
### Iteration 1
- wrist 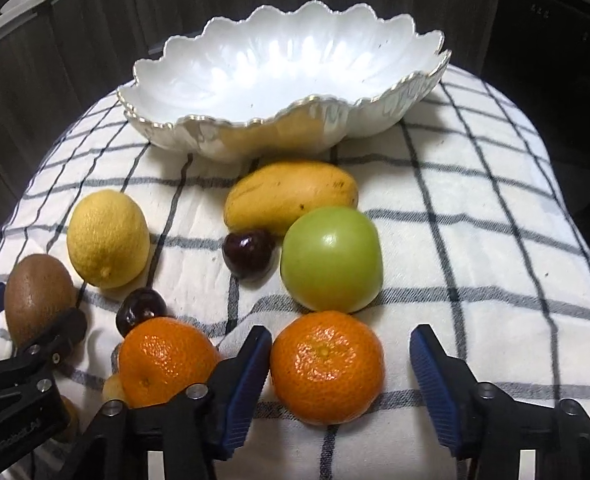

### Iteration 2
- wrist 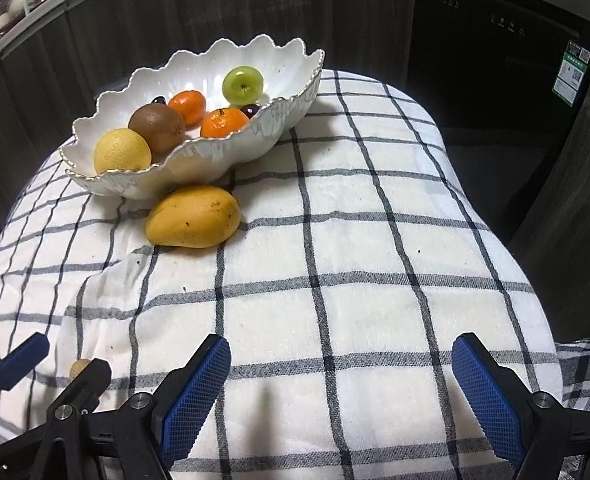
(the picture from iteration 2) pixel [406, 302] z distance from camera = 17 centimeters.
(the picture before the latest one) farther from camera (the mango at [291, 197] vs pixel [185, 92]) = Pixel [185, 92].
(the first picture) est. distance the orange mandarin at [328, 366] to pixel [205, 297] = 9 centimeters.
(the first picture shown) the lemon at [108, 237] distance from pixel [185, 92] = 20 centimeters.
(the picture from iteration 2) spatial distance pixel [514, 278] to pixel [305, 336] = 15 centimeters.
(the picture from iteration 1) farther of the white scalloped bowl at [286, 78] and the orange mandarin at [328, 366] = The white scalloped bowl.
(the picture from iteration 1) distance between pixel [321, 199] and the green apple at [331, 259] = 4 centimeters.
